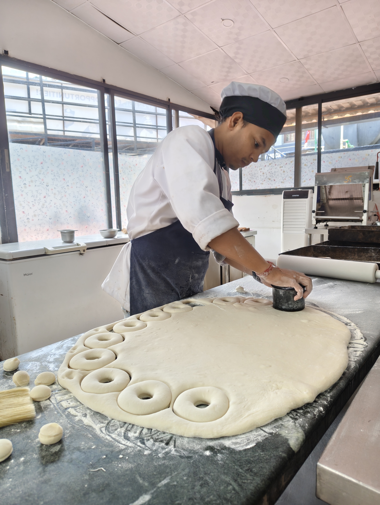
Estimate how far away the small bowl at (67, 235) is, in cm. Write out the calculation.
Edge pixels: (57, 231), (74, 231)
Actual size: about 13.3 cm
Size in pixels = 74 - 57 = 17 px
Focal length: about 350 px
Distance from the camera = focal length * actual size / size in pixels = 350 * 13.3 / 17 = 273.8 cm
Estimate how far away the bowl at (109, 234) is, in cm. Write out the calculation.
Edge pixels: (99, 232), (119, 230)
Actual size: about 17.0 cm
Size in pixels = sqrt((119 - 99)^2 + (232 - 230)^2) = 20 px
Distance from the camera = focal length * actual size / size in pixels = 350 * 17.0 / 20 = 297.5 cm
